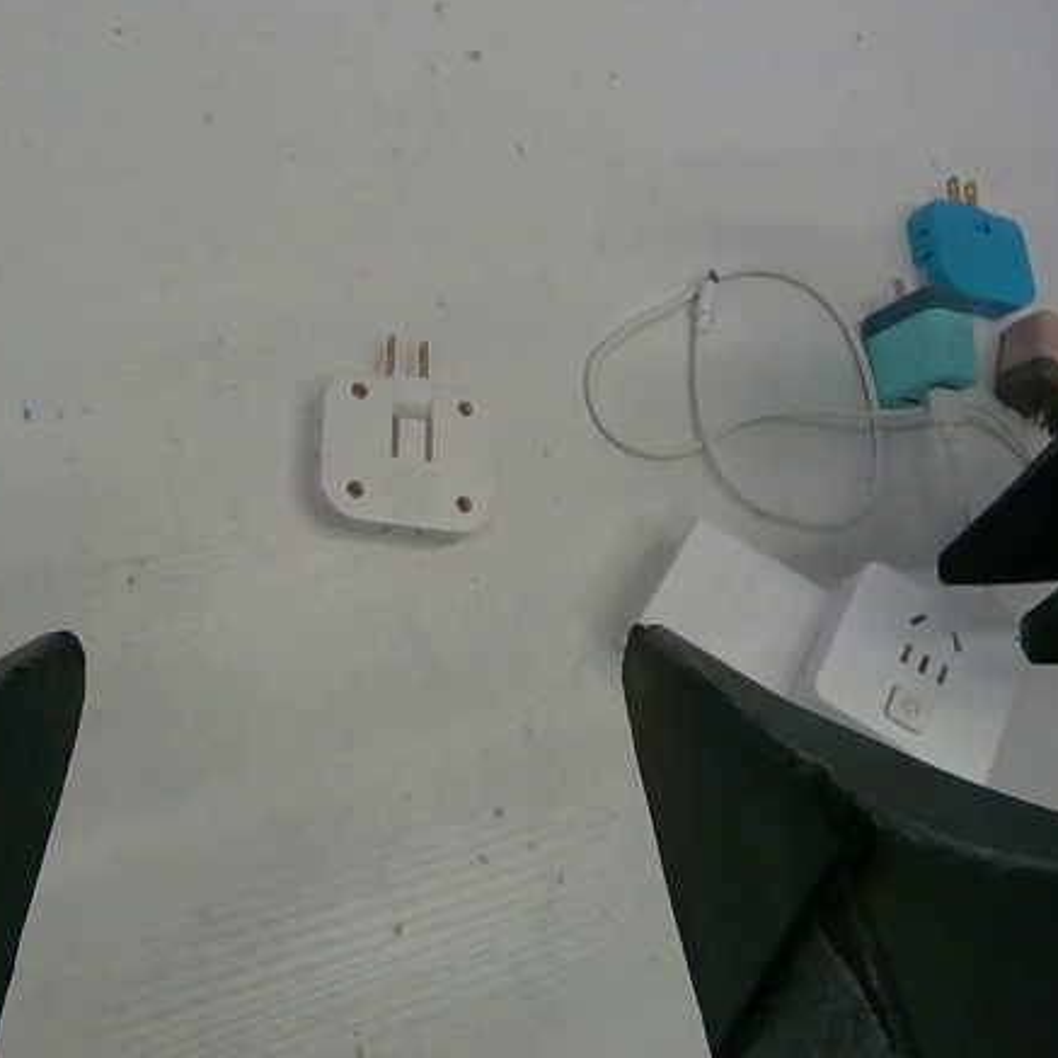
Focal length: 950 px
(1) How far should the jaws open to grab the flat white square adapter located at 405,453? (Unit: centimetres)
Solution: About 6.2 centimetres.
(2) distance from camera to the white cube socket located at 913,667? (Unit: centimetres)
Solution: About 30.6 centimetres.
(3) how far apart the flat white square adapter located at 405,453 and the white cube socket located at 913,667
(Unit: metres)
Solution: About 0.182 metres.
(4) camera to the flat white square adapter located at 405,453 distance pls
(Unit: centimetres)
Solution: About 32.7 centimetres.
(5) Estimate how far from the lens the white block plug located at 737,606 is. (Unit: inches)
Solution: About 13.1 inches.
